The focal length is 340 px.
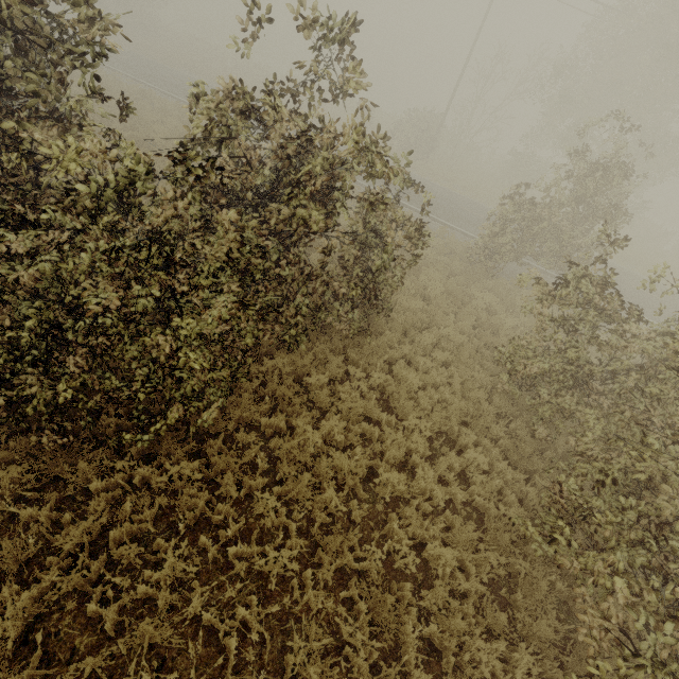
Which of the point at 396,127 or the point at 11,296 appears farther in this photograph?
the point at 396,127

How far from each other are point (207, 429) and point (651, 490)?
21.8 ft

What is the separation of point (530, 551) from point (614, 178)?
38.2ft

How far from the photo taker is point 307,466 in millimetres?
6156

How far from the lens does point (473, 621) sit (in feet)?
15.8

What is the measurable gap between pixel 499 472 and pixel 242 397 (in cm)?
546

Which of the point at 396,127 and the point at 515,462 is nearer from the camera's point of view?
the point at 515,462

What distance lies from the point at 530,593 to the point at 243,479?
189 inches

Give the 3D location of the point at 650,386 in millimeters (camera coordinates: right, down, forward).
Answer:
(4783, 725, 5215)

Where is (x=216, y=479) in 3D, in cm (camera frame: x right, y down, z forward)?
(-202, 230, 559)

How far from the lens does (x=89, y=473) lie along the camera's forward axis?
4992 millimetres

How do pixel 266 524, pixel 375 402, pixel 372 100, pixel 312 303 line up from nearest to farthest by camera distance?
pixel 266 524 < pixel 312 303 < pixel 375 402 < pixel 372 100

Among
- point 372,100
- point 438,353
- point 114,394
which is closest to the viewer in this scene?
point 114,394

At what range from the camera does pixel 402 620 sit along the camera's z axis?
4711mm

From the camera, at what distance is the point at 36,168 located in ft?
15.6

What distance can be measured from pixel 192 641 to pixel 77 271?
180 inches

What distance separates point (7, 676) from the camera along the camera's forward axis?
137 inches

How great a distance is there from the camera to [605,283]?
666 cm

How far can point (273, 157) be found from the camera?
172 inches

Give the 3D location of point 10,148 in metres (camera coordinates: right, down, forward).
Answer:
(-3.85, -2.24, 3.97)

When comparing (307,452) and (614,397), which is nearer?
(307,452)
